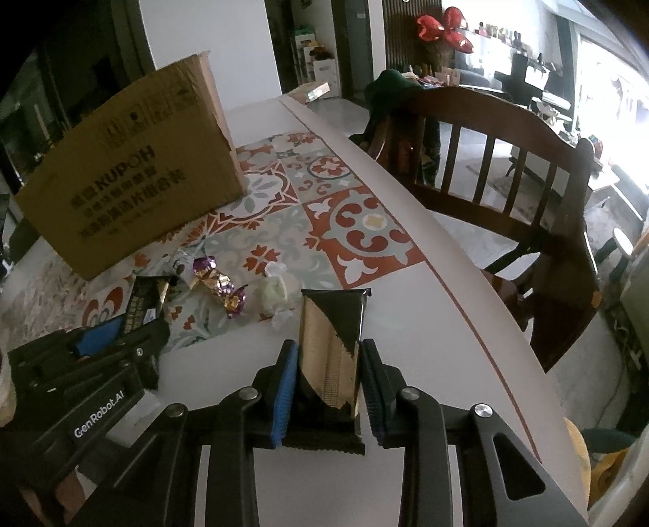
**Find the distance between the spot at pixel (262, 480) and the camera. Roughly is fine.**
10 centimetres

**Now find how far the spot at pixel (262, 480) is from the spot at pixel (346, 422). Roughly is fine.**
6 centimetres

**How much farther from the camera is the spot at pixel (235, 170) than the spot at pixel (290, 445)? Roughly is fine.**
10 centimetres

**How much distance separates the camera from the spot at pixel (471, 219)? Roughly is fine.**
36 centimetres

